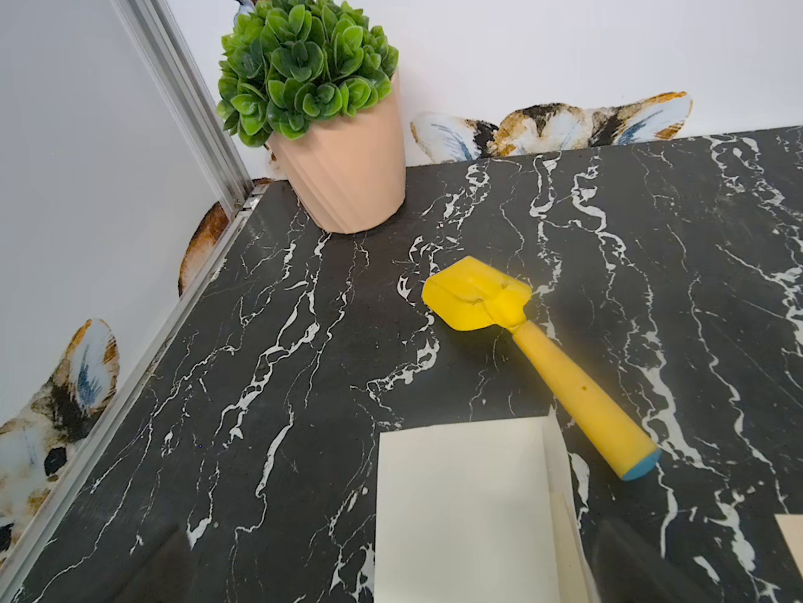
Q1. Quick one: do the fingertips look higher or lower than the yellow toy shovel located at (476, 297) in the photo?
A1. lower

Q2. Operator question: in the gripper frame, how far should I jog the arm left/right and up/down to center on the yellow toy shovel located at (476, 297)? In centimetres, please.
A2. right 5.8, then down 4.0

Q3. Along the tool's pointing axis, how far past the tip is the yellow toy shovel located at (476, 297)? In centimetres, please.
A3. 21.0

